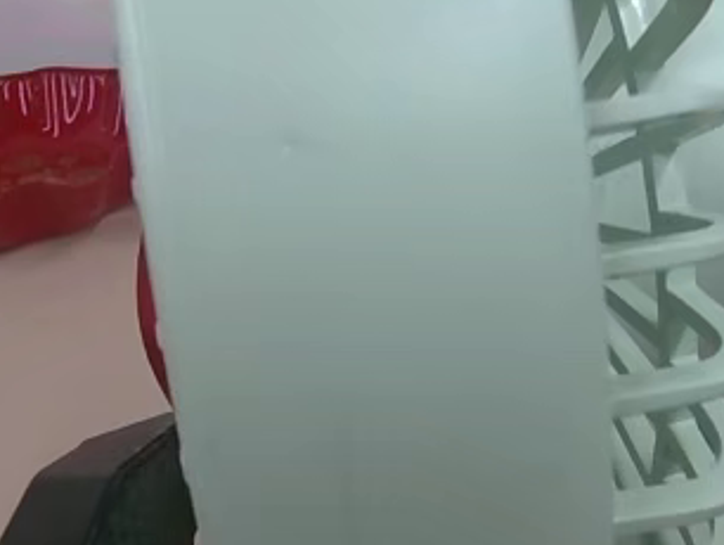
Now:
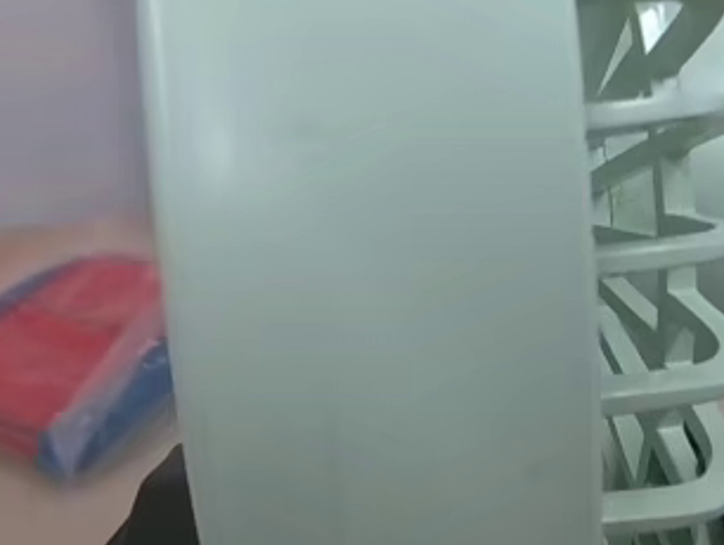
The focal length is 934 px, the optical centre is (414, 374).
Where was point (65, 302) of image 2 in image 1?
hidden
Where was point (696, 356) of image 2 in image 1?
on the gripper
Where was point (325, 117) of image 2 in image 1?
moved
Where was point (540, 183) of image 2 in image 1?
moved
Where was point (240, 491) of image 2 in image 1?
moved
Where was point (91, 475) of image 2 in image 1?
hidden
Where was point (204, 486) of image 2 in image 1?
moved
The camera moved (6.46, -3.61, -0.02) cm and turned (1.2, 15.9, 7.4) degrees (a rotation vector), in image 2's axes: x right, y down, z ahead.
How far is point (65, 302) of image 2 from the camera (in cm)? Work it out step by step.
In image 1: hidden, so can't triangulate
Estimated depth ≈ 44.0 cm
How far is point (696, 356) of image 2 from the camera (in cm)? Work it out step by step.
In image 1: it moves with the camera, so can't triangulate
Estimated depth ≈ 7.2 cm
